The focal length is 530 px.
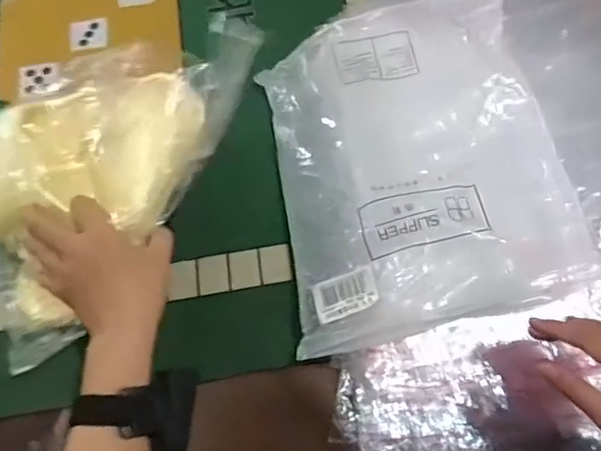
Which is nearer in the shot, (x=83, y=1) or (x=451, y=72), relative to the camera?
(x=451, y=72)

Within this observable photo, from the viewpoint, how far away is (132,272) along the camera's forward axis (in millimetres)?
447

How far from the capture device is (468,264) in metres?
0.45

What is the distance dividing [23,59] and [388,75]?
0.43 metres

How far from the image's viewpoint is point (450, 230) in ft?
1.50

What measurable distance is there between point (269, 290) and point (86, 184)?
192 mm

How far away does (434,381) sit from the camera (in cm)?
44.0

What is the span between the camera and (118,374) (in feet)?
1.37

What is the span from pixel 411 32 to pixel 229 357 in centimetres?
36.3

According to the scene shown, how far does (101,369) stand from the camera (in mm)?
419

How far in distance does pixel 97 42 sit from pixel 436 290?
49.8cm

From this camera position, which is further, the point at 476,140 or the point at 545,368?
the point at 476,140

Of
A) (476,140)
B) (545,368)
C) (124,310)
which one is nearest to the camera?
(545,368)

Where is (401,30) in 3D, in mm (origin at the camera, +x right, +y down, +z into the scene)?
(104, -196, 541)

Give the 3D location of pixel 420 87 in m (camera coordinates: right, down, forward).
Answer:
(0.121, -0.136, 0.525)

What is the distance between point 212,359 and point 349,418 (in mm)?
137

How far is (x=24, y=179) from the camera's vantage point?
49.3 centimetres

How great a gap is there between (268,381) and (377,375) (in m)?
0.10

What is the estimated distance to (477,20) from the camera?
1.718 feet

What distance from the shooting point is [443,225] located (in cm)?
46.0

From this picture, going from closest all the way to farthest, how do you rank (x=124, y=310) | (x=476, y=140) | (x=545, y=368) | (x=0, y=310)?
(x=545, y=368) → (x=124, y=310) → (x=476, y=140) → (x=0, y=310)

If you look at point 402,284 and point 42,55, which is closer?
point 402,284

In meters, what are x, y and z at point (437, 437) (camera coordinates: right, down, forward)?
(0.122, 0.189, 0.451)
